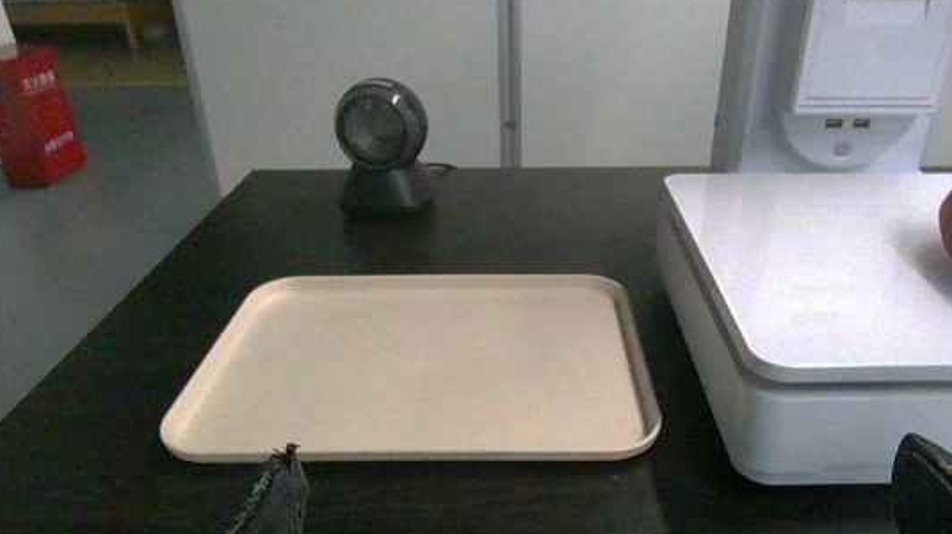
Forward distance along the gripper's axis, fingertips to the beige tray, in cm? Tell me briefly.
Answer:
About 33.9 cm along the axis.
distance left right from fingers to the beige tray, in cm? Tell me briefly.
Answer:
Best guess: 10.9 cm to the left.
